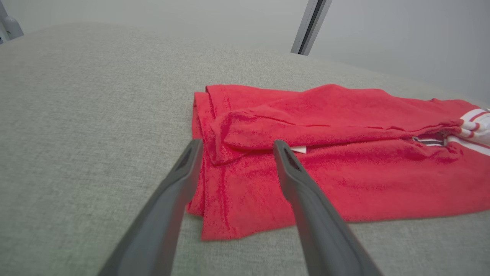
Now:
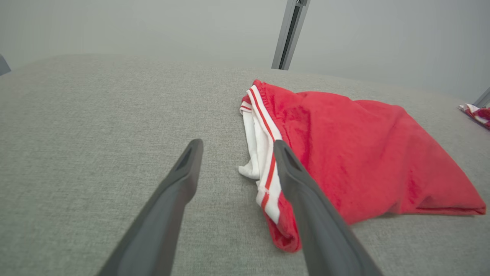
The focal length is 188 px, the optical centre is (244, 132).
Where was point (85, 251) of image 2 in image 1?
[107, 217]
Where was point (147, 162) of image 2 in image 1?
[171, 133]
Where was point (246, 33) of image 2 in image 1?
[267, 16]
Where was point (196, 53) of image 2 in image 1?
[213, 33]
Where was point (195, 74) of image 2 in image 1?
[217, 51]
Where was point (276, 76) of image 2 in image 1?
[300, 60]
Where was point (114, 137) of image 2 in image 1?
[136, 105]
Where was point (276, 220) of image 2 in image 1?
hidden
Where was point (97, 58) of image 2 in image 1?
[115, 26]
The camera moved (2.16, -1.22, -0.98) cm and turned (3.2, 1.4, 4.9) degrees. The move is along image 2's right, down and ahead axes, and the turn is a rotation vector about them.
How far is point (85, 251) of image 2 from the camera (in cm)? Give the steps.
Same point in image 1: (107, 217)
Lens distortion: too large to triangulate
Depth by eye ≈ 11.4 cm
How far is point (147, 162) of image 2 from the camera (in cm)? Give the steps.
Same point in image 1: (171, 133)
Lens distortion: small
Corrected for the turn = (171, 133) rotated by (-3.2, -1.4, -4.9) degrees = (166, 150)
Shift in x = 166 - 147 = 19 px
Pixels from centre = 166 - 244 = -78 px
Depth = (focal length · move right - pixels from centre · move ahead) / shift = (188 · 2.16 - (-78) · (-0.98)) / 19 = (406.08 - 76.44) / 19 = 329.64 / 19 = 17.3 cm
